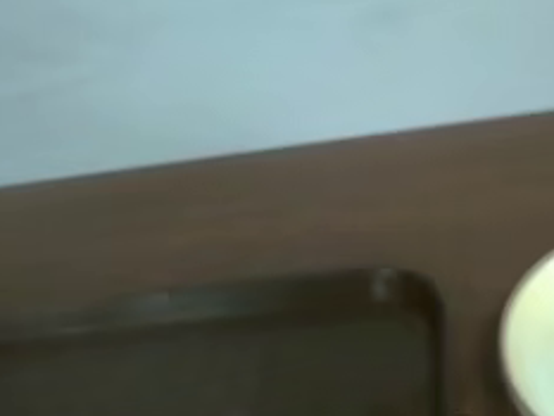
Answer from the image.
**Looking at this photo, is the surface at (210, 312) or the surface at (300, 158) farther from where the picture was taken? Return JSON.**
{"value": "surface at (300, 158)"}

**Is the separation between the surface at (203, 208) and the camera under 130cm? Return JSON.**
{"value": true}

**How far from the camera would you say the surface at (452, 243) is, in centimetres? Return JSON.**
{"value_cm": 46.6}

**i need the depth for the surface at (524, 155)
In centimetres, please. Return JSON.**
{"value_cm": 53.6}

**Compare the surface at (189, 353) with the surface at (450, 110): which one is closer to the camera? Return JSON.**
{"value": "surface at (189, 353)"}

